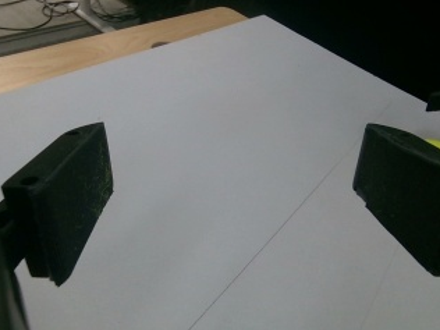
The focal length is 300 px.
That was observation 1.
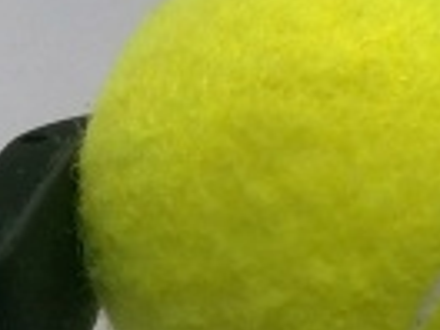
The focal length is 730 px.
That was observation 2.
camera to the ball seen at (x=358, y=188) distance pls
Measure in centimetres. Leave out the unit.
5.7
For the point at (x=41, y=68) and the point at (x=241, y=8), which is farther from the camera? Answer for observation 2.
point at (x=41, y=68)
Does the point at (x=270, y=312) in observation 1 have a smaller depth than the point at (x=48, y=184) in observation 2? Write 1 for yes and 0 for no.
0
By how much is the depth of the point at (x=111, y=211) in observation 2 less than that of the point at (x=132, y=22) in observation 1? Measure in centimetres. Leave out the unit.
185.0
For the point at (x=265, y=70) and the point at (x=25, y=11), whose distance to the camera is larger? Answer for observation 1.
point at (x=25, y=11)
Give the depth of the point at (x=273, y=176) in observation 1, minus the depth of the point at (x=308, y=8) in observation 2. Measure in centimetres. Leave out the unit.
25.4
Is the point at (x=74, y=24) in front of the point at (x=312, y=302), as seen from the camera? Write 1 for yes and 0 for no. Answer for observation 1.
0
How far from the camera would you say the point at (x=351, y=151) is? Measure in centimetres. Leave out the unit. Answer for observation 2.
5.7
